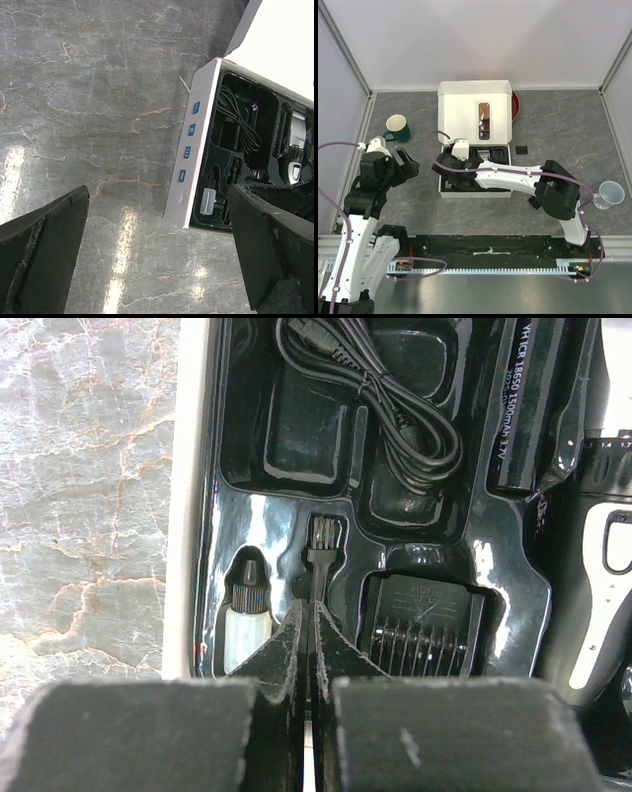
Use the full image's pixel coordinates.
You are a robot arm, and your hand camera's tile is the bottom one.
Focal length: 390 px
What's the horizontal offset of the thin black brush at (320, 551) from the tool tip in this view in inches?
0.2 inches right.
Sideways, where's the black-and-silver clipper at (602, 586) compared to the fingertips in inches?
4.3 inches right.
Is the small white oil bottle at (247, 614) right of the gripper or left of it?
Left.
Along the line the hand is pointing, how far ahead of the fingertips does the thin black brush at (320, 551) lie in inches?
Approximately 0.9 inches.
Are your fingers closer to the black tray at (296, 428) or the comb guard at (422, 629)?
The comb guard.
